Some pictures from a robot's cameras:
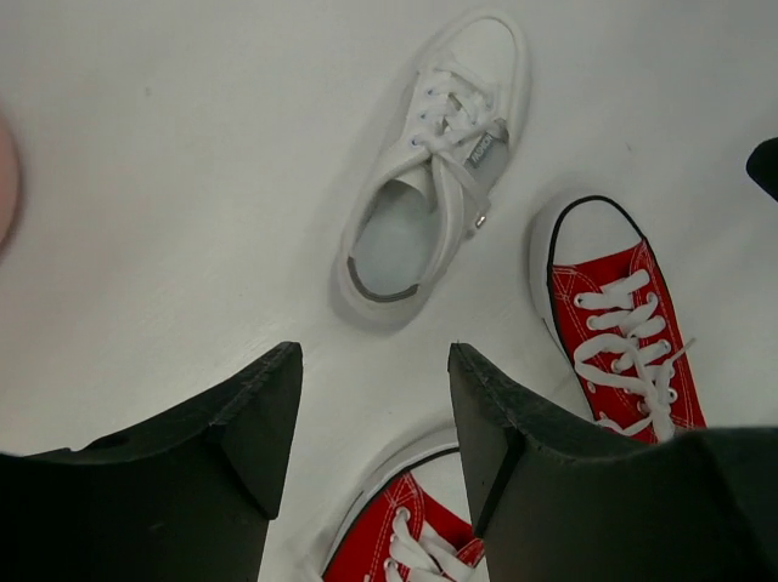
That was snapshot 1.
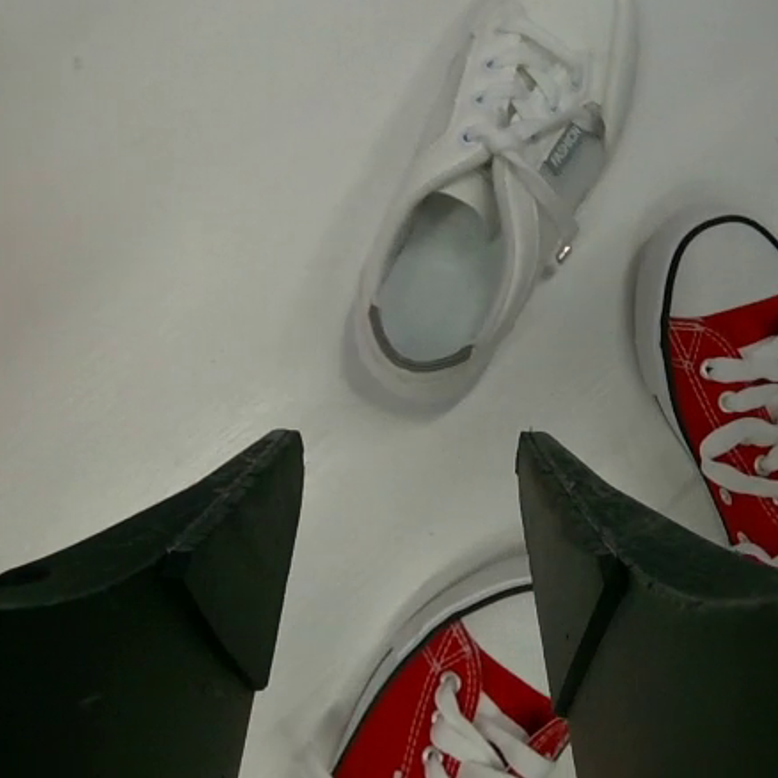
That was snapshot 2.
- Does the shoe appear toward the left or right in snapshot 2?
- right
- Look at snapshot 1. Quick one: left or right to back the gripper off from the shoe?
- left
